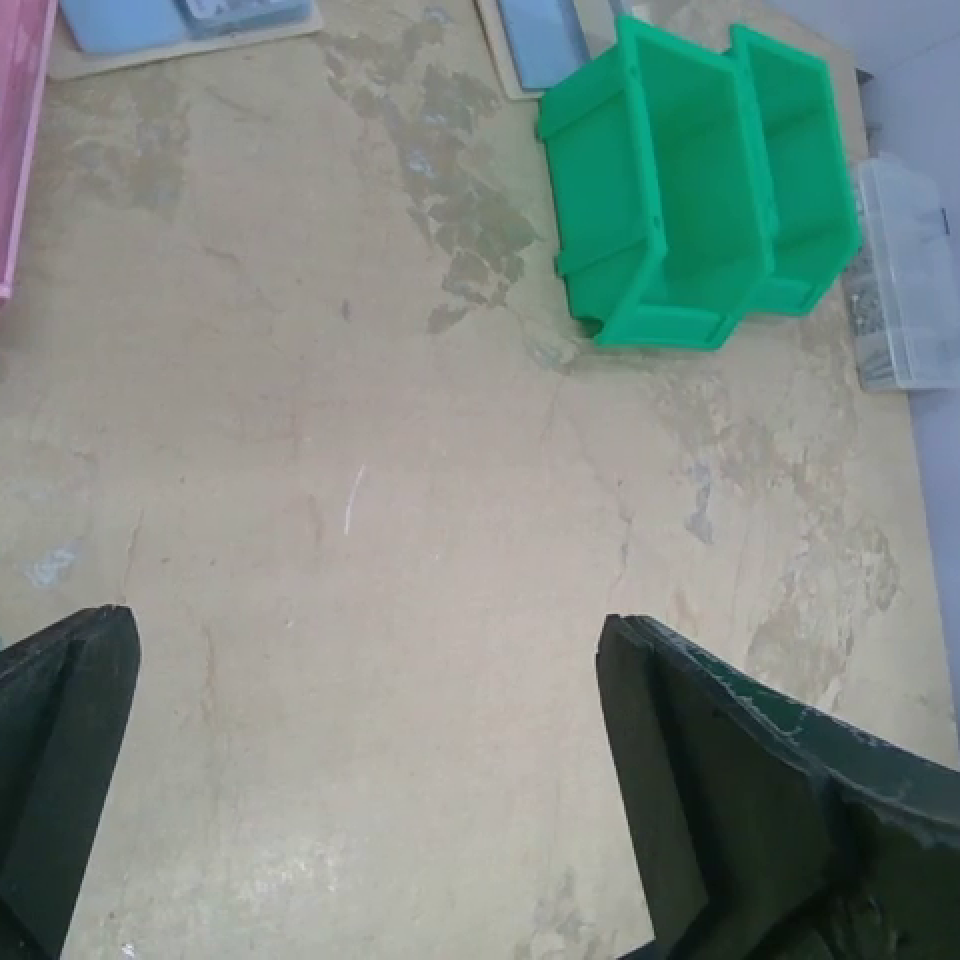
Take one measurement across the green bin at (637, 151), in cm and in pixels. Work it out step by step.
True size ≈ 14.4 cm
Edges: (555, 198), (767, 169)
Apparent size = √((767 − 555)² + (198 − 169)²) = 214 px
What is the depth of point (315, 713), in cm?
40.4
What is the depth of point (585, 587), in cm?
52.2
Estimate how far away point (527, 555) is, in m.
0.498
